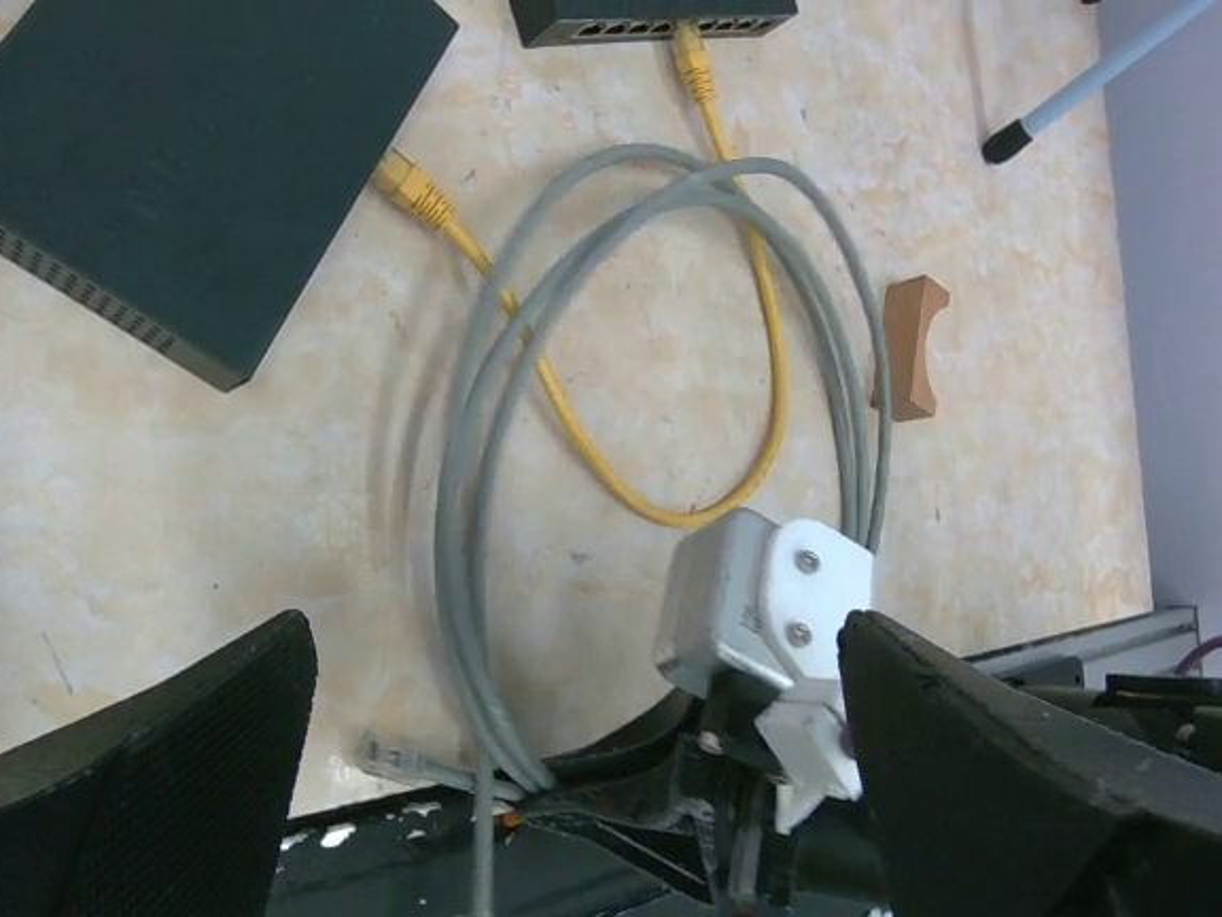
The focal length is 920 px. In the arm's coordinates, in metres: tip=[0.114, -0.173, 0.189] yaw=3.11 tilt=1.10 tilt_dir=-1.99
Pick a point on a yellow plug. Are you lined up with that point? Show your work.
Yellow plug: pixel (402, 181)
Where the gripper would land if lowered vertically: (238, 615)
Gap right in the image ≈ 0.044 m
Gap up in the image ≈ 0.151 m
Image right, in the arm's axes = (cos(yaw), sin(yaw)) = (cos(3.11), sin(3.11)) = (-1.000, 0.032)
Image up, in the arm's axes = (-sin(yaw), cos(yaw)) = (-0.032, -1.000)
Move = gap right × image right + gap up × image up = 0.044 × (-1.000, 0.032) + 0.151 × (-0.032, -1.000) = (-0.049, -0.150) m
New position = tip + move = (0.114, -0.173) + (-0.049, -0.150) = (0.065, -0.323) m
Distance to move = √((-0.049)² + (-0.150)²) = 0.158 m
Lined up (within 0.02 m)? 0.158 ≥ 0.02, so no
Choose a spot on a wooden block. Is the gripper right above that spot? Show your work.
Wooden block: pixel (915, 296)
Where the gripper would land if lowered vertically: (238, 615)
Gap right in the image ≈ 0.351 m
Gap up in the image ≈ 0.175 m
Image right, in the arm's axes = (cos(yaw), sin(yaw)) = (cos(3.11), sin(3.11)) = (-1.000, 0.032)
Image up, in the arm's axes = (-sin(yaw), cos(yaw)) = (-0.032, -1.000)
Move = gap right × image right + gap up × image up = 0.351 × (-1.000, 0.032) + 0.175 × (-0.032, -1.000) = (-0.357, -0.164) m
New position = tip + move = (0.114, -0.173) + (-0.357, -0.164) = (-0.243, -0.337) m
Distance to move = √((-0.357)² + (-0.164)²) = 0.393 m
Lined up (within 0.02 m)? 0.393 ≥ 0.02, so no
